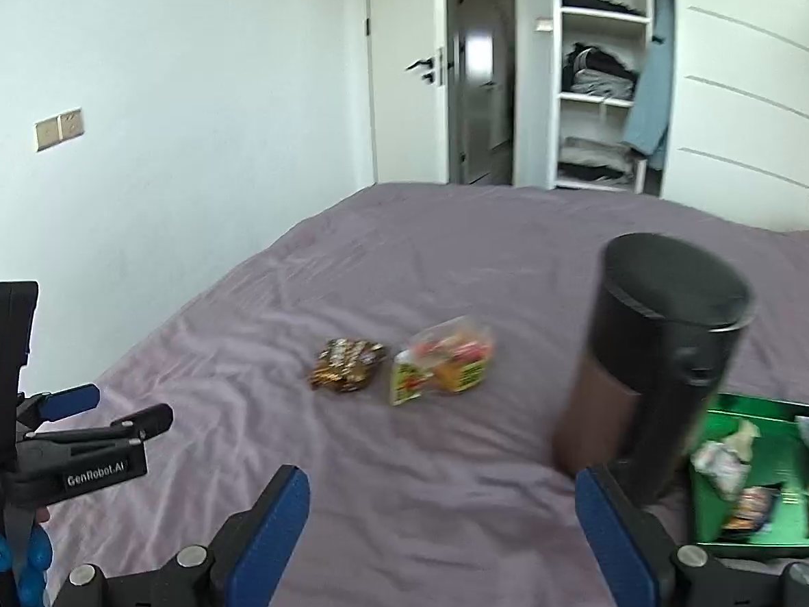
Judging by the image, how wide do you think the brown-and-gold snack packet is?
=> 7.8 cm
When you look at this picture and think about how far things are from the camera, which would you say is nearer, the brown-and-gold snack packet or the open wardrobe?
=> The brown-and-gold snack packet
Between the open wardrobe near (599, 49) and the brown-and-gold snack packet near (346, 365), what's the distance?
=> 166.5 cm
